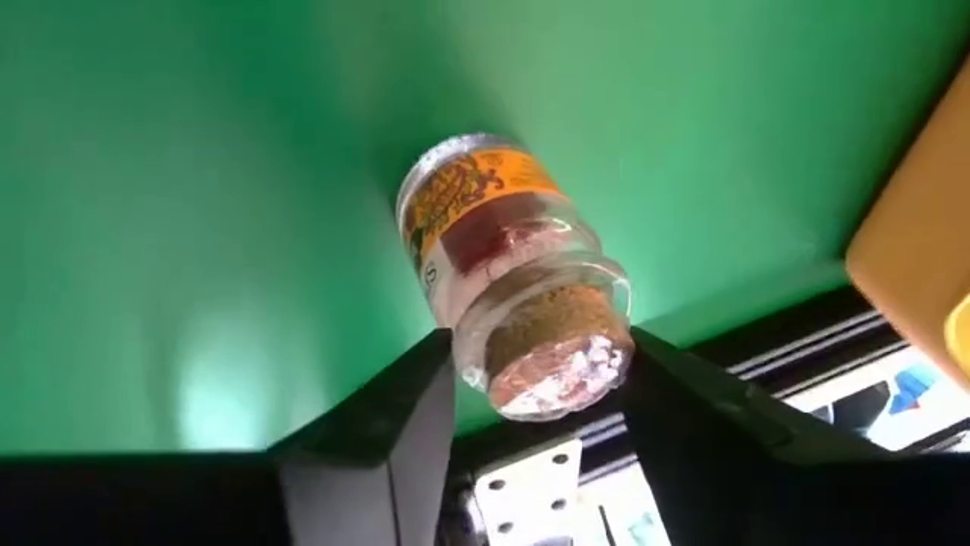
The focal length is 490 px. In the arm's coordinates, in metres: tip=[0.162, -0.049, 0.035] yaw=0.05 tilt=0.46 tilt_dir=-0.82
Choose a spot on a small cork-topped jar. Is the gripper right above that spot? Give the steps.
Small cork-topped jar: at (506, 288)
Going straight down, the gripper lands at: (531, 357)
Gap right in the image ≈ -0.006 m
Gap up in the image ≈ 0.021 m
Image right, in the arm's axes = (cos(yaw), sin(yaw)) = (cos(0.05), sin(0.05)) = (0.999, 0.050)
Image up, in the arm's axes = (-sin(yaw), cos(yaw)) = (-0.050, 0.999)
Move = gap right × image right + gap up × image up = -0.006 × (0.999, 0.050) + 0.021 × (-0.050, 0.999) = (-0.007, 0.021) m
Goal = tip + move = (0.162, -0.049) + (-0.007, 0.021) = (0.155, -0.028) m
Length of the move = √((-0.007)² + 0.021²) = 0.022 m
Lined up (within 0.02 m)? 0.022 ≥ 0.02, so no
